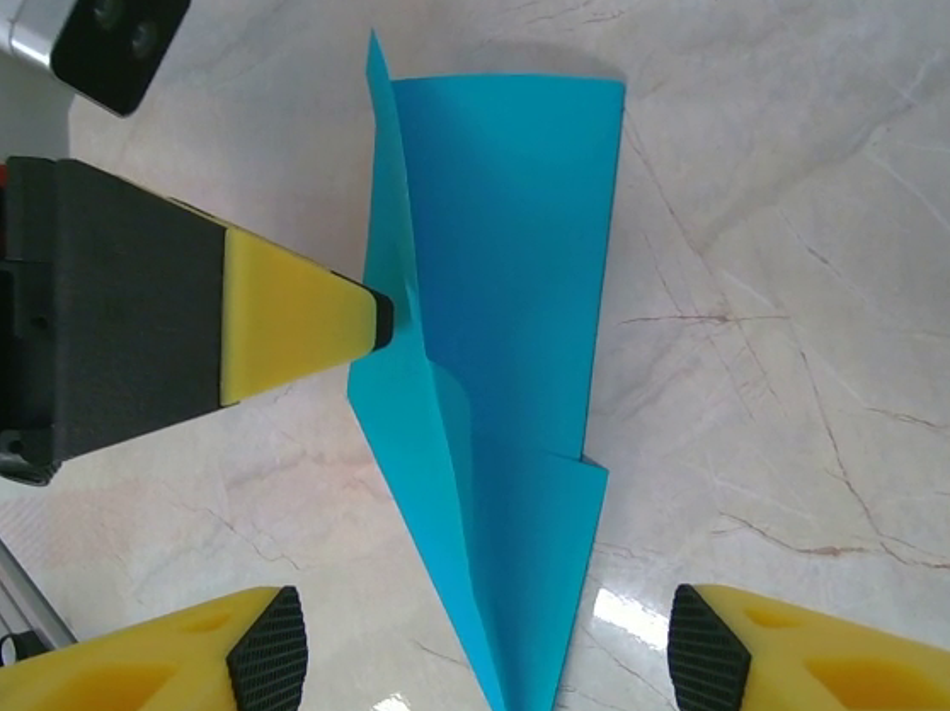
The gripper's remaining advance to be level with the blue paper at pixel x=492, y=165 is 12.5 centimetres.
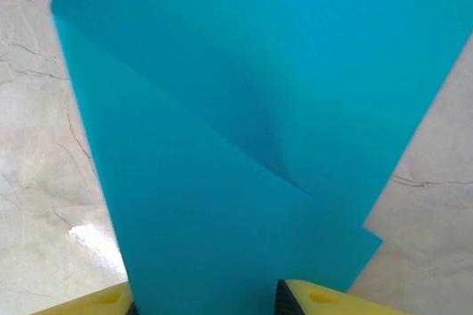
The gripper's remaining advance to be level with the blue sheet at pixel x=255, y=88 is 2.2 centimetres.
